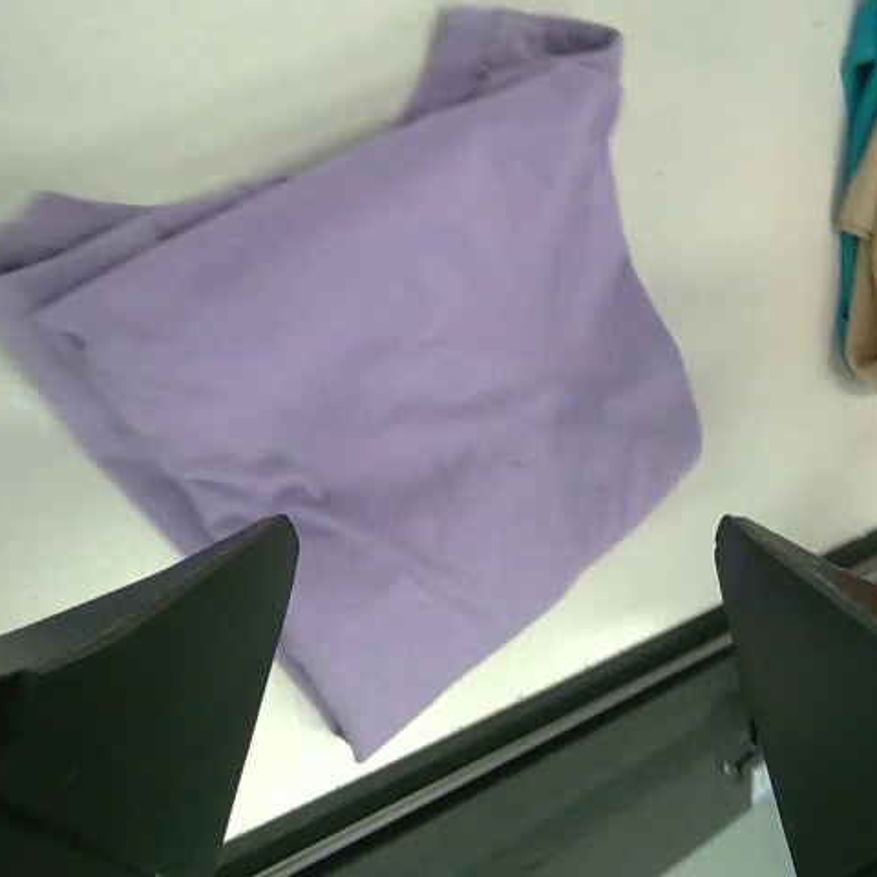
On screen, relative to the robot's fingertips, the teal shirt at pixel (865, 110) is higher.
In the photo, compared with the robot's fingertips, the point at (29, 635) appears lower.
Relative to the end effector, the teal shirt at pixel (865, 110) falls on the right.
